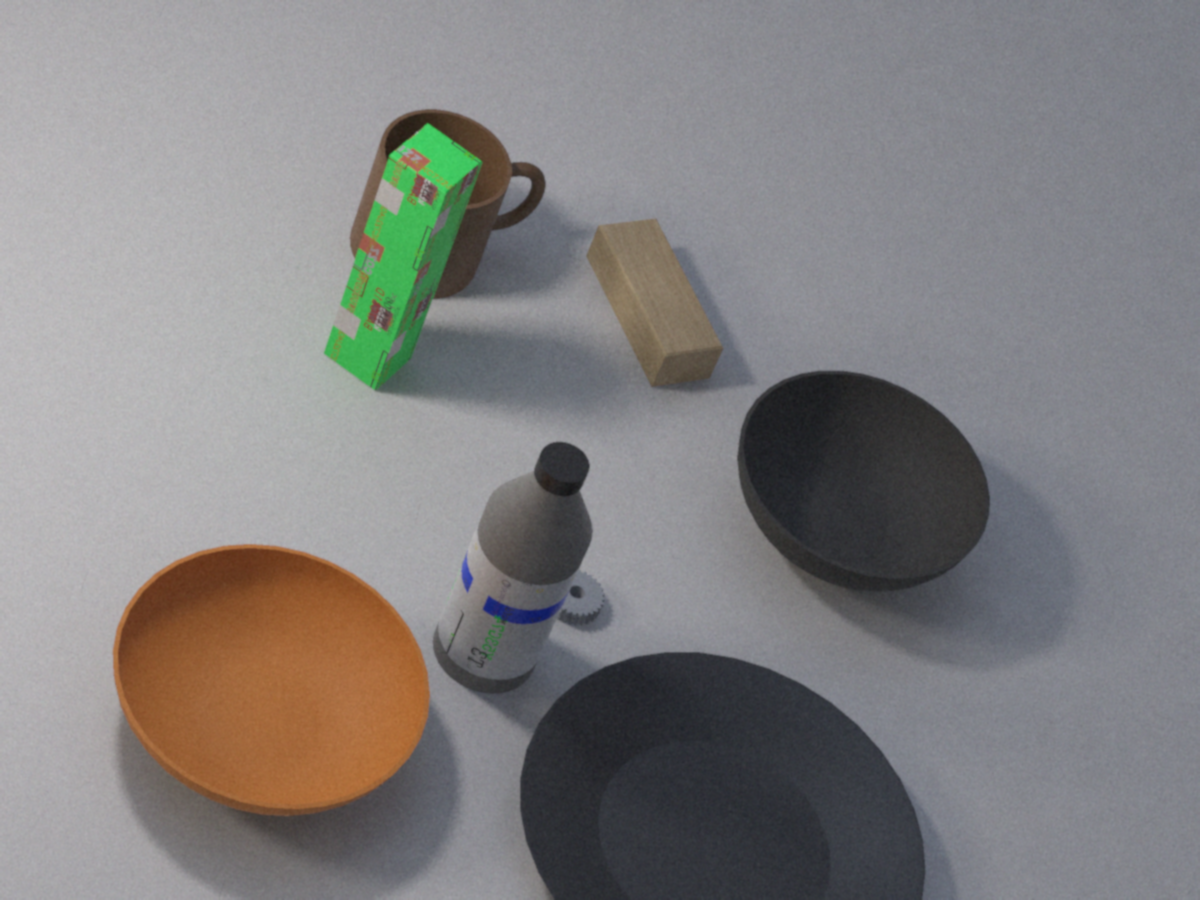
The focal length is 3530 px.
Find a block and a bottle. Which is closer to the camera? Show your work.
Block: at (654, 302), depth: about 234.6 cm
Bottle: at (516, 574), depth: about 205.9 cm
Depths: 205.9 < 234.6
Answer: bottle
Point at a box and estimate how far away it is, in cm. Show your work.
Pixel: (402, 255)
Endpoints: (361, 242), (441, 271)
Size in pixels = sqrt((441 - 361)^2 + (271 - 242)^2) = 85 px
Physical size: about 5.4 cm
Depth = focal length * physical size / size in pixels = 3530 * 5.4 / 85 = 224.3 cm
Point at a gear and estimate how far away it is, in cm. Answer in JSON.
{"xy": [584, 602], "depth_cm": 219.7}
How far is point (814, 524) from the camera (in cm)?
230.1
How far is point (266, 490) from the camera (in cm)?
219.8
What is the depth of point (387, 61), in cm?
247.1
